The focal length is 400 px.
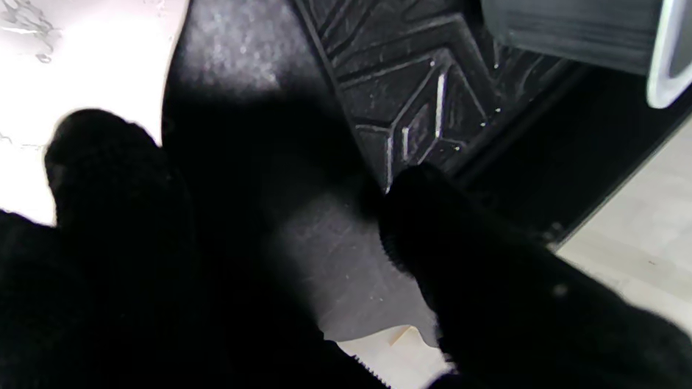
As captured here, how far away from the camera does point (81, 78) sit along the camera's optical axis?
224 mm

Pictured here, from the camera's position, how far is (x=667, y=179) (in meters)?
0.769

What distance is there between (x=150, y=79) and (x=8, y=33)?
0.088m

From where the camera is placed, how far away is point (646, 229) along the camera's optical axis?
0.730 metres

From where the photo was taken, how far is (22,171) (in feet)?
0.737

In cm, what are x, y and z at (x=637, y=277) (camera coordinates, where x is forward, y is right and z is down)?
(69.3, 44.9, 13.0)

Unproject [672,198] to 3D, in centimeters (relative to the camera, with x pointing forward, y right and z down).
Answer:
(74.8, 53.6, 0.6)

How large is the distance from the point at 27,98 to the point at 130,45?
6.8cm

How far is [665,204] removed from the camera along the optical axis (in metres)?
0.744

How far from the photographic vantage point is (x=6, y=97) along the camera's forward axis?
7.75 inches

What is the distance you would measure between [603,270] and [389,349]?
372 mm

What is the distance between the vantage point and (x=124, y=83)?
0.249m

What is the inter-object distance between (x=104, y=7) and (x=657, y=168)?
34.88 inches

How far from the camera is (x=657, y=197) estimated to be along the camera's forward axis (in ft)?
2.477

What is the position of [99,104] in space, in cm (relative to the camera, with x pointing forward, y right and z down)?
(24.2, -16.0, -5.9)

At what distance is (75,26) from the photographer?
207 millimetres
